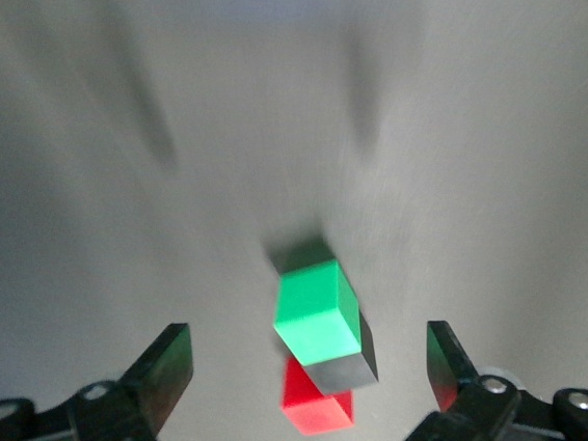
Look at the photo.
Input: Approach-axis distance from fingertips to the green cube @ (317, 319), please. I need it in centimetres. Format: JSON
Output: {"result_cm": 2.9}
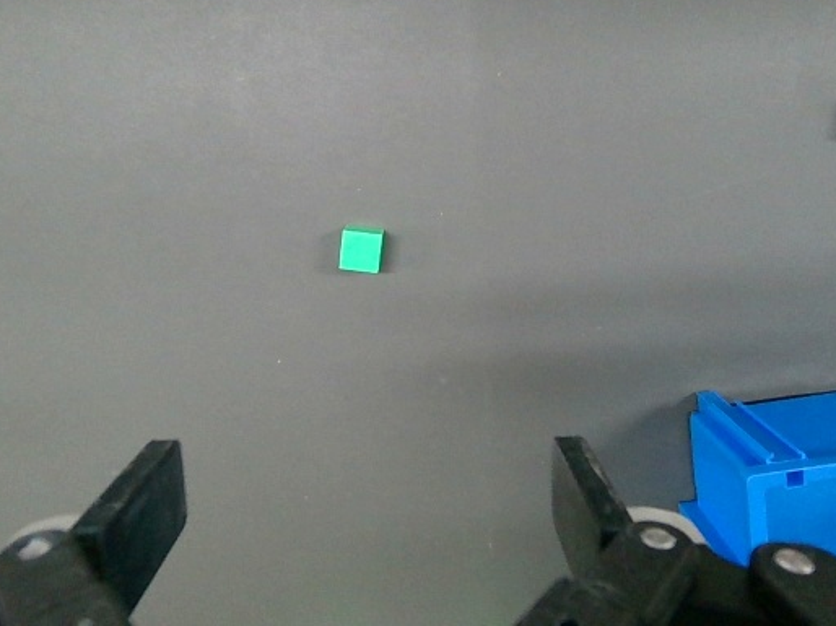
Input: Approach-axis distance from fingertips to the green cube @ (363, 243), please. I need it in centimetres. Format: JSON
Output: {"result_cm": 41.0}
